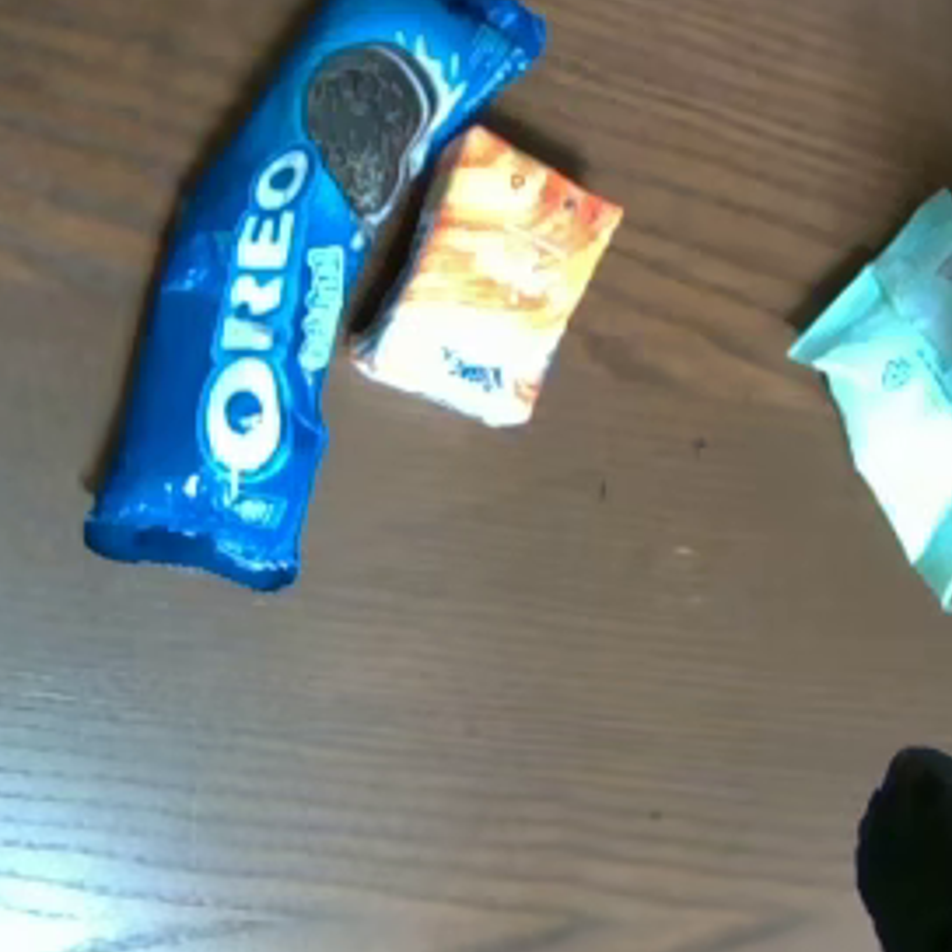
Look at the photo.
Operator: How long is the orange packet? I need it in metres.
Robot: 0.071 m end to end.
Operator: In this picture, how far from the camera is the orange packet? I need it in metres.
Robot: The depth is 0.316 m.
